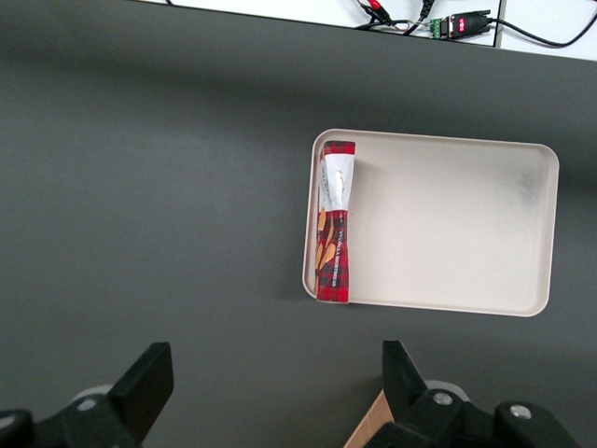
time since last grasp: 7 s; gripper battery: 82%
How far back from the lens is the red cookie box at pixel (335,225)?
47.0 cm
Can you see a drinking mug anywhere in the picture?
No, there's no mug.
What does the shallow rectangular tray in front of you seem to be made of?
Smooth plastic
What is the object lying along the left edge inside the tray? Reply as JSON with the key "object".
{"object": "red and white snack packet with a plaid pattern"}
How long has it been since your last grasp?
It has been 7 seconds since my last grasp.
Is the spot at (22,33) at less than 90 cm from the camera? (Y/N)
Y
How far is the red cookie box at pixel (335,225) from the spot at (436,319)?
24.0 cm
